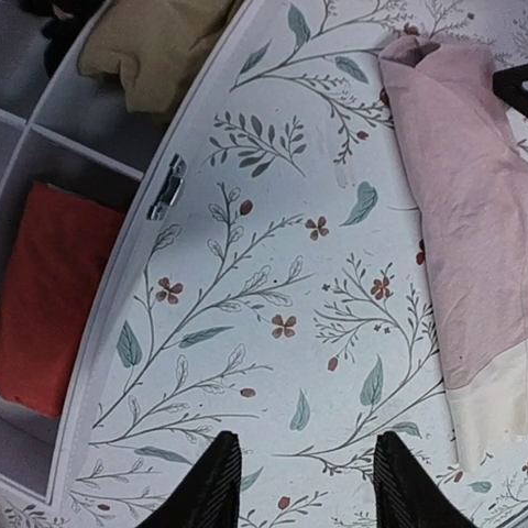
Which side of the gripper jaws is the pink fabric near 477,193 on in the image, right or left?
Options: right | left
right
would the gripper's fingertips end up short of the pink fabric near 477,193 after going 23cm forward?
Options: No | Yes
No
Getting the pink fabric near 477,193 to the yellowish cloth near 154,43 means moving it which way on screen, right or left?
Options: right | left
left
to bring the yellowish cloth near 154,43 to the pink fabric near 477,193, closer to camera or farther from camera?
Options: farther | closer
farther
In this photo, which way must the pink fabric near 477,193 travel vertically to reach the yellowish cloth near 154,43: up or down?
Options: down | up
up
